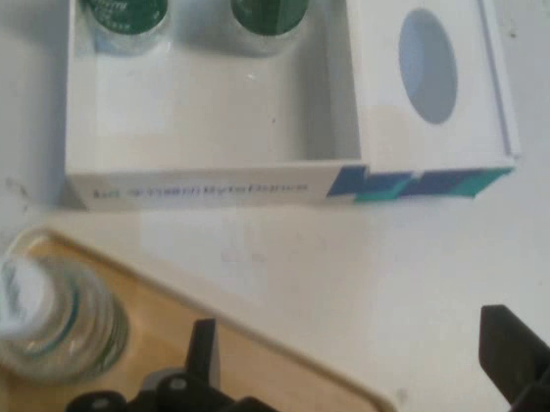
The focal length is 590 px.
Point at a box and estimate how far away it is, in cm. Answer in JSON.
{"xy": [385, 100], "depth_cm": 41.1}
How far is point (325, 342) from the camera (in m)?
0.436
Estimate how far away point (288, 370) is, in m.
0.425
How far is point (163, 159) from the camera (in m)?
0.465
